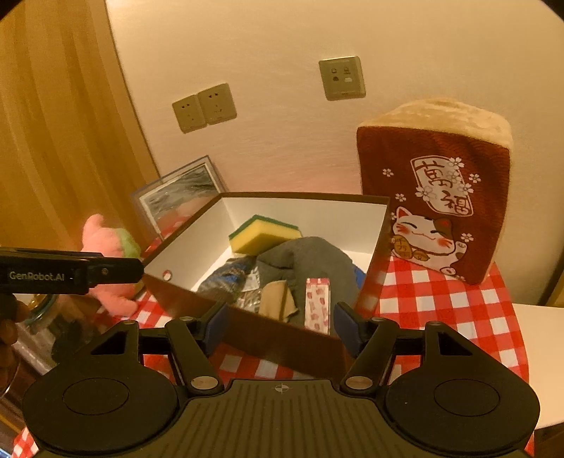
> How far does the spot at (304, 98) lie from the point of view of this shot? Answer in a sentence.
The spot at (304, 98) appears at a camera distance of 499 mm.
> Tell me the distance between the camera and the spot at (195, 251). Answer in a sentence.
The camera sees the spot at (195, 251) at a depth of 491 mm.
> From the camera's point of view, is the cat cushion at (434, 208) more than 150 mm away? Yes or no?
yes
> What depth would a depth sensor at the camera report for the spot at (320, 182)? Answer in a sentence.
The distance between the lens and the spot at (320, 182) is 614 mm.
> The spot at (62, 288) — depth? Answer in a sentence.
Looking through the camera, the spot at (62, 288) is about 111 mm away.
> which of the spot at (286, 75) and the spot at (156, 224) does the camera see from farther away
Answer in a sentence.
Out of the spot at (286, 75) and the spot at (156, 224), the one further from the camera is the spot at (156, 224).
